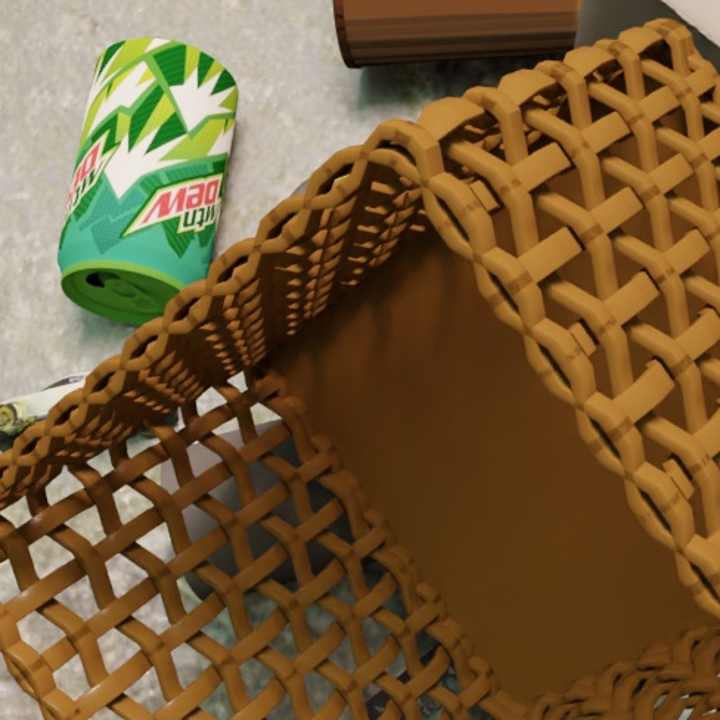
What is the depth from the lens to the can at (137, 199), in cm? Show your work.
Edges: (175, 40), (119, 322)
True span across the view ≈ 16.2 cm
Span in the image = sqrt((175 - 119)^2 + (322 - 40)^2) = 288 px
Focal length ≈ 1350 px
Depth = focal length * true span / span in the image = 1350 * 16.2 / 288 = 75.9 cm
